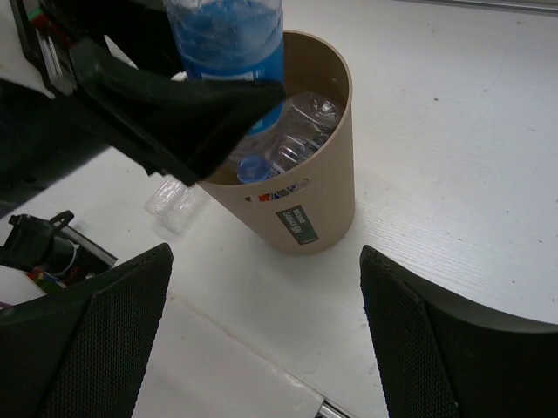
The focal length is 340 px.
Is my hand nearer to the bin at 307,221 or to the bottle at 229,39?
=> bottle
